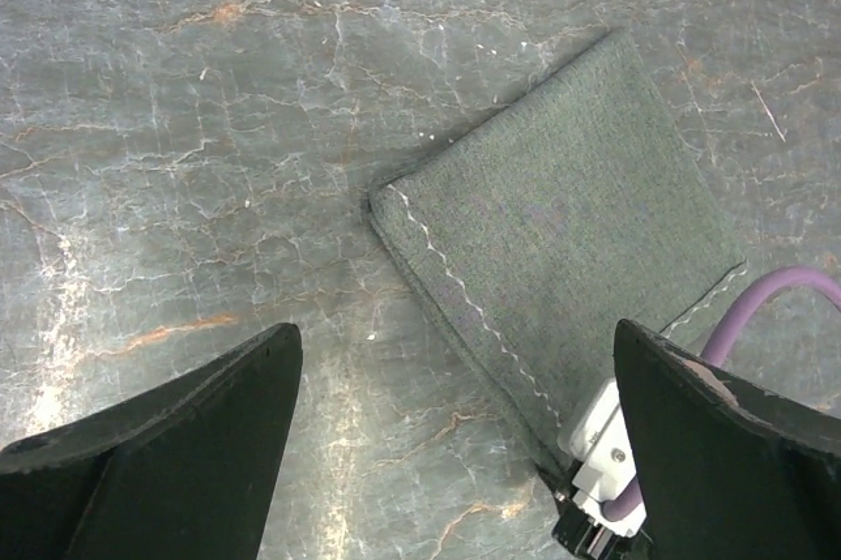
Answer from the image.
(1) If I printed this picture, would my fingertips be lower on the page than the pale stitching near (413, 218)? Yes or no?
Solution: yes
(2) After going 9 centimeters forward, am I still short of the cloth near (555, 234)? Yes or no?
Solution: yes
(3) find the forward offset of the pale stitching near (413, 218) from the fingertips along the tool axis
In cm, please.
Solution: roughly 16.9 centimeters
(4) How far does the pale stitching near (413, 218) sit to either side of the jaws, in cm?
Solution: 2.8 centimeters left
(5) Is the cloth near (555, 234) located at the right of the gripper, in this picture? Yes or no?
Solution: yes
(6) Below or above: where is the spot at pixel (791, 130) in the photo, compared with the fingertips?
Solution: above
